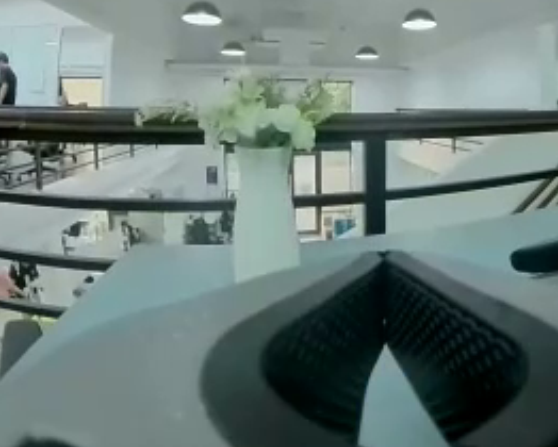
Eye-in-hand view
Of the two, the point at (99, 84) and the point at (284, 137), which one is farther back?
The point at (99, 84).

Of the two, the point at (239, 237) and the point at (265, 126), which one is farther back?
The point at (239, 237).

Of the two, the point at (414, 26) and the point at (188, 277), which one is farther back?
The point at (414, 26).

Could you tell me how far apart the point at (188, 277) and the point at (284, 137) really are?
approx 13.3 in

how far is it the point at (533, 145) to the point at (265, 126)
About 123.0 in apart.

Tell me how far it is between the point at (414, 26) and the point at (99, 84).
Roughly 199.3 in in a straight line.

